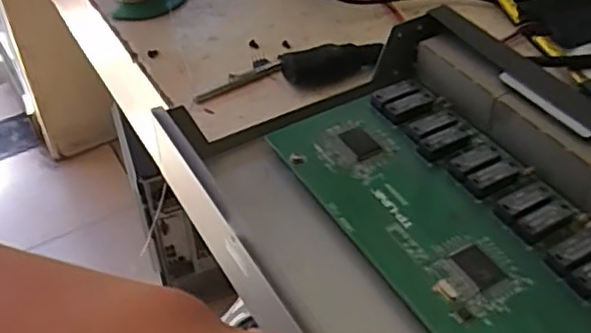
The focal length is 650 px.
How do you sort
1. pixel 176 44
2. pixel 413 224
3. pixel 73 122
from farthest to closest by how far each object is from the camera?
1. pixel 73 122
2. pixel 176 44
3. pixel 413 224

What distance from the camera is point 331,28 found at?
419 millimetres

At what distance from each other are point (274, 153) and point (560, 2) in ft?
0.736

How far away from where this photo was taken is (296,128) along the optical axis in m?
0.338

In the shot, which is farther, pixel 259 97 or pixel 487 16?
pixel 487 16

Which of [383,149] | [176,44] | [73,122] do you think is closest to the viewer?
[383,149]

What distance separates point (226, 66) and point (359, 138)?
103mm

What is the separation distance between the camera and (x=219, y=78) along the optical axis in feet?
1.235

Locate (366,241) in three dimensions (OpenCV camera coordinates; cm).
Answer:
(3.1, 3.2, 28.4)

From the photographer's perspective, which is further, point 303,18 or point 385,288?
point 303,18

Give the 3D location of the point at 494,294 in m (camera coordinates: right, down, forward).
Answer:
(0.079, 0.051, 0.262)

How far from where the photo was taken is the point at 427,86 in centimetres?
35.3

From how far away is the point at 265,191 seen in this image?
313 mm

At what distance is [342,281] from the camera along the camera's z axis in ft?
0.896

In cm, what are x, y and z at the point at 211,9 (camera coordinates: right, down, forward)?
(-5.7, -10.7, 43.8)

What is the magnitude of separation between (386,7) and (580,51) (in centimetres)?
12.4

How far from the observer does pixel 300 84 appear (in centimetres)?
36.7

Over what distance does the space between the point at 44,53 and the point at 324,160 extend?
97.6 centimetres

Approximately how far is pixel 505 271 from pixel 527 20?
8.00 inches

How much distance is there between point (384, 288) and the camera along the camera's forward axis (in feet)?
0.886

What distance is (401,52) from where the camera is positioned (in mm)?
355

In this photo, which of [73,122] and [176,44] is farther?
[73,122]

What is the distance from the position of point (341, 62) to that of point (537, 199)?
13.9 centimetres
